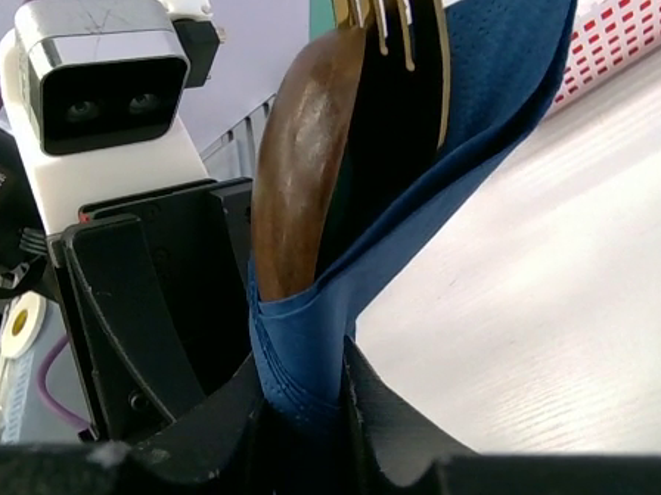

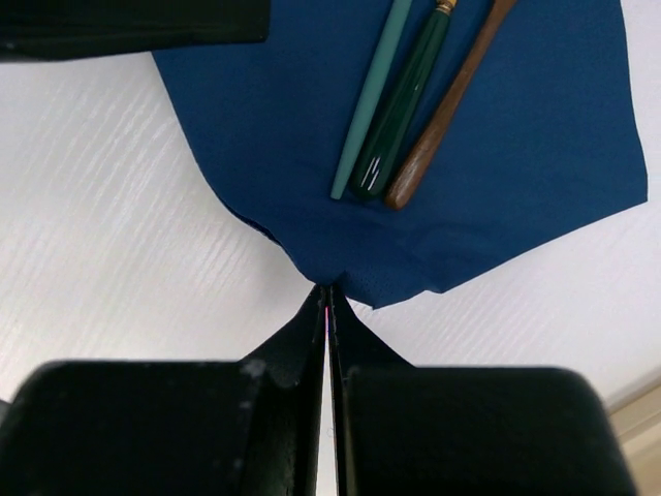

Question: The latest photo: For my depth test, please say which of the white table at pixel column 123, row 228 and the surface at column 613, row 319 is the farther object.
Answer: surface at column 613, row 319

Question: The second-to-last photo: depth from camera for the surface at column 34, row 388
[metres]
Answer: 0.728

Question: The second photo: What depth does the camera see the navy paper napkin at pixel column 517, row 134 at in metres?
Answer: 0.192

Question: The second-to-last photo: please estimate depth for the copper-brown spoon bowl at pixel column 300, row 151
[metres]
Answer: 0.088

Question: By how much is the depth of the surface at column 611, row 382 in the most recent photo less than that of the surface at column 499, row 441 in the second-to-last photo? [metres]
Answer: 0.098

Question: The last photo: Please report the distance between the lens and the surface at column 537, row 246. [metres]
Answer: 0.211

